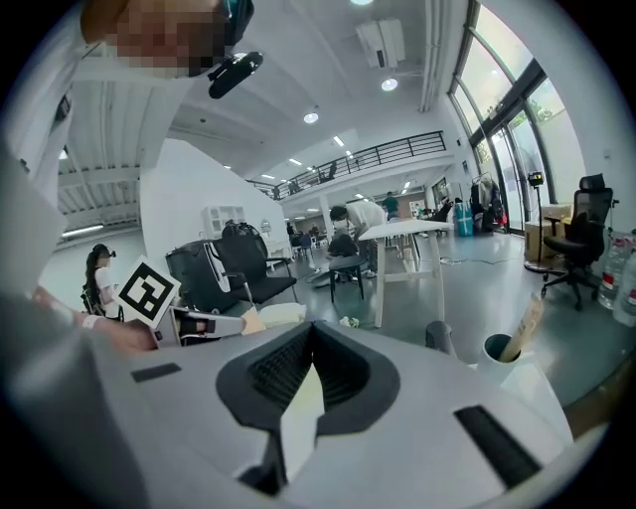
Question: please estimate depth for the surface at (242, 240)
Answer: From where the picture was taken, the surface at (242, 240) is about 1.58 meters away.

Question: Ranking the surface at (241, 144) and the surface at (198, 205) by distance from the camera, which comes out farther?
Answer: When the surface at (241, 144) and the surface at (198, 205) are compared by camera distance, the farther is the surface at (241, 144).

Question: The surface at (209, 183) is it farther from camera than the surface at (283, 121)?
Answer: no

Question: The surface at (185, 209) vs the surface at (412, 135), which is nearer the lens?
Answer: Comparing the surface at (185, 209) and the surface at (412, 135), the smaller distance from the camera belongs to the surface at (185, 209).

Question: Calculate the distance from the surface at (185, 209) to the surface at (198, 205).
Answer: A string stretched from the surface at (185, 209) to the surface at (198, 205) would measure 0.31 meters.

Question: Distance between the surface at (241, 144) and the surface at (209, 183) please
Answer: The actual distance between the surface at (241, 144) and the surface at (209, 183) is close to 4.39 meters.

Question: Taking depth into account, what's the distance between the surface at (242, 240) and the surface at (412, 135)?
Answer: The real-world distance between the surface at (242, 240) and the surface at (412, 135) is approximately 6.50 meters.

